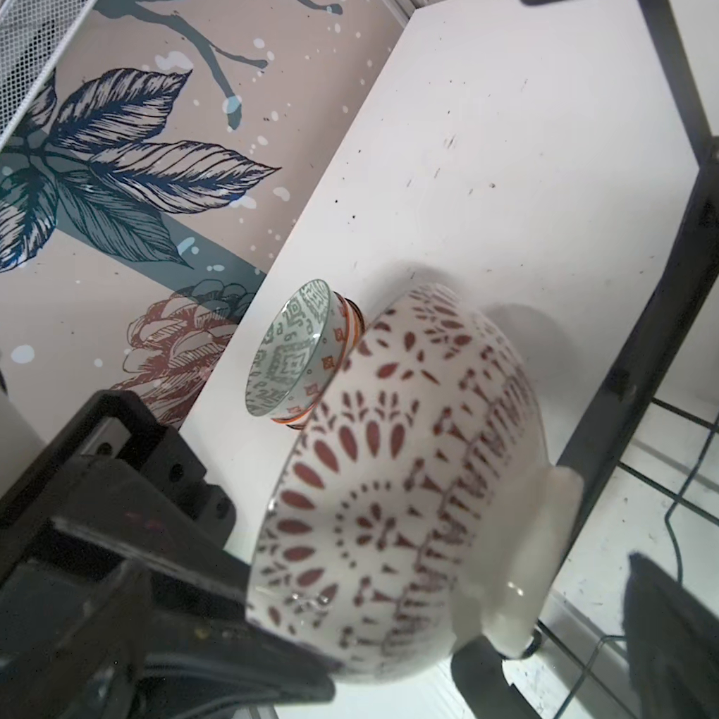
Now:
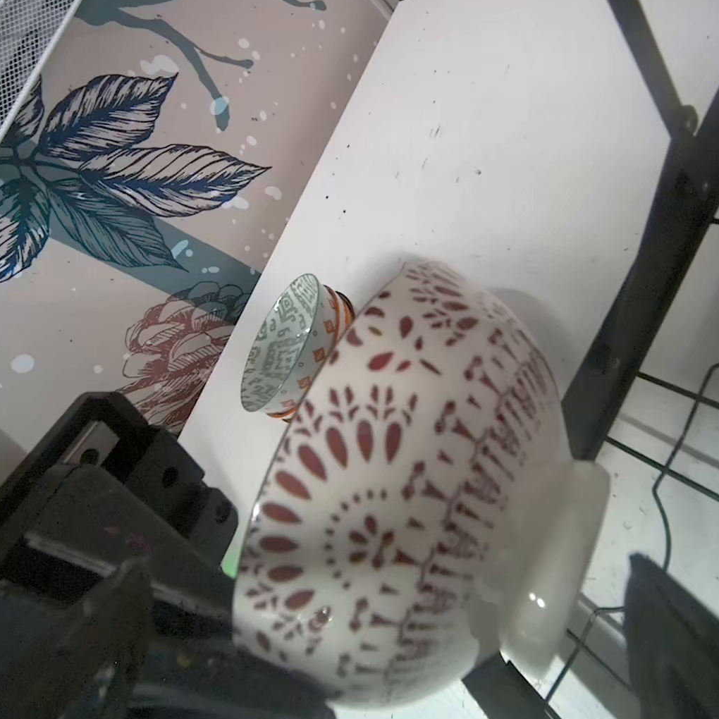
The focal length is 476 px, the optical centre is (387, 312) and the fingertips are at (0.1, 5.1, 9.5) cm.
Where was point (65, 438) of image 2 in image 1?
[82, 432]
